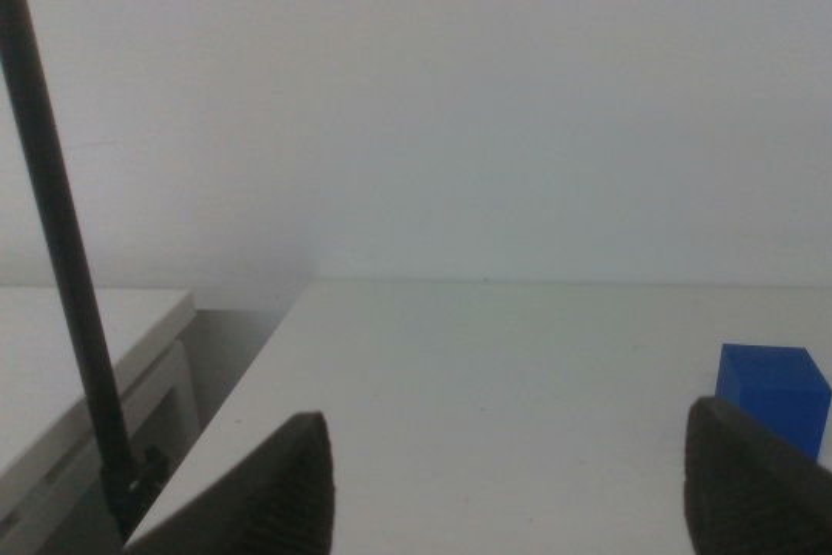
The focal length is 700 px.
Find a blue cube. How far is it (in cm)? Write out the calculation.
Position in the image: (771, 396)
Opposite edges: (722, 346), (827, 417)
Apparent size = sqrt((827 - 722)**2 + (417 - 346)**2) = 127 px
Real size ~ 7.1 cm
Distance from the camera = focal length * real size / apparent size = 700 * 7.1 / 127 = 39.1 cm
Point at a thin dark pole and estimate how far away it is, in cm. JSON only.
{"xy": [63, 245], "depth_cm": 43.5}
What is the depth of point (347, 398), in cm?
49.4
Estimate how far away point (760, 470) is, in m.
0.09
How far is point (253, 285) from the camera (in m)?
0.69
